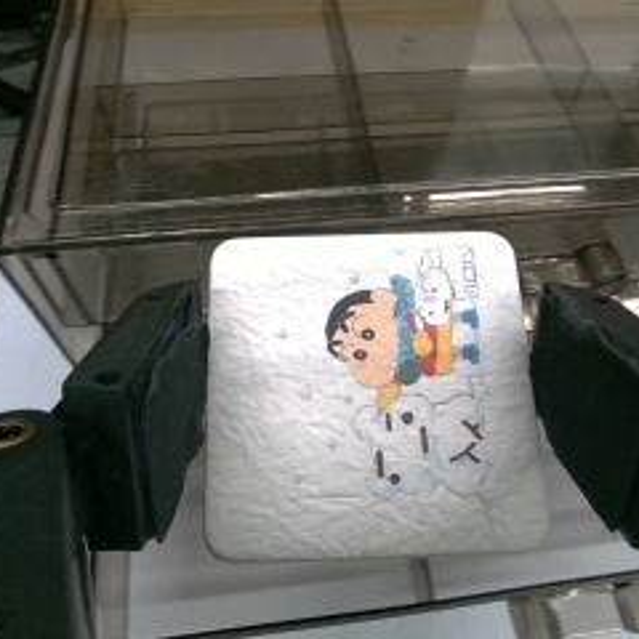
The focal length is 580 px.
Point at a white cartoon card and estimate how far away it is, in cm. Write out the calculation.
Pixel: (374, 400)
Opposite edges: (370, 234), (377, 557)
Apparent span = √((377 - 370)² + (557 - 234)²) = 323 px
Real span ≈ 5.2 cm
Distance from the camera = focal length × real span / apparent span = 580 × 5.2 / 323 = 9.3 cm
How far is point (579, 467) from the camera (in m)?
0.085
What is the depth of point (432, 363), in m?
0.096
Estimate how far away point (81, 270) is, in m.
0.122
